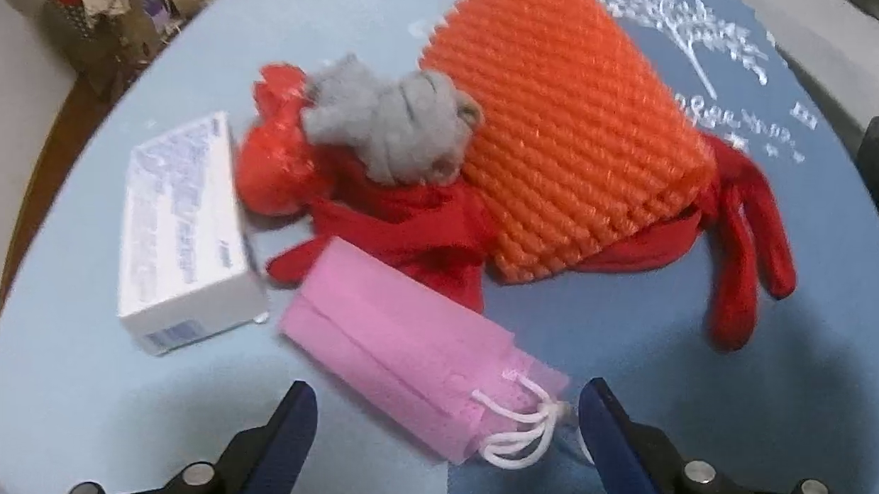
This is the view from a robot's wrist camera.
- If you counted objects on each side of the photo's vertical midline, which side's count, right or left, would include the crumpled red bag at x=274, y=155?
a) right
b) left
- b) left
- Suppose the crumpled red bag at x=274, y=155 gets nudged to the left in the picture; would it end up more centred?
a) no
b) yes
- a) no
